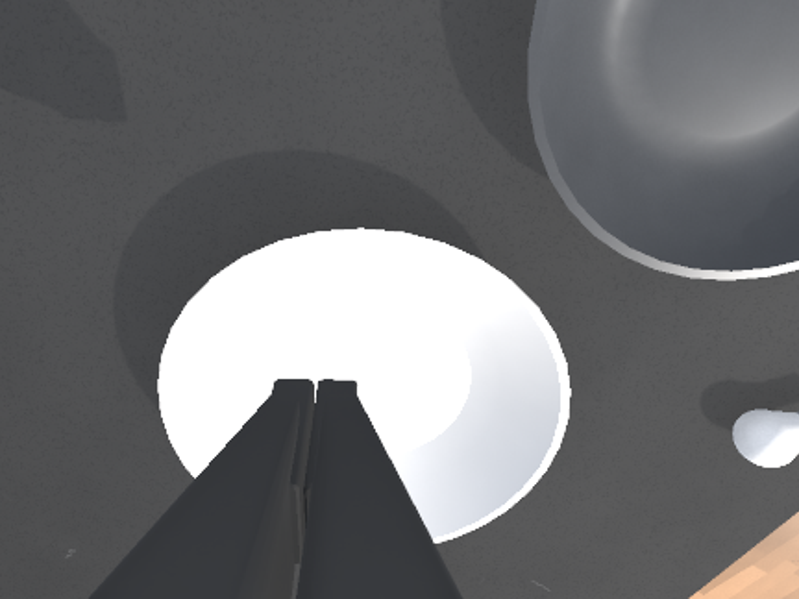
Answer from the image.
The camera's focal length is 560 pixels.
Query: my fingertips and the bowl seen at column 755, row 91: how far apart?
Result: 154 mm.
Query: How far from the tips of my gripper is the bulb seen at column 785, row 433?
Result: 182 mm.
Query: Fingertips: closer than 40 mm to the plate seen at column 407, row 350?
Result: No.
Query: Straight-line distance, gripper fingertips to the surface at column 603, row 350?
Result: 130 mm.
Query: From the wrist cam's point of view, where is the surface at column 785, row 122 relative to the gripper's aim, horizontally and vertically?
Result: 136 mm right, 45 mm up.
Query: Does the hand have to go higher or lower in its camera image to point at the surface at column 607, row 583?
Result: Down.
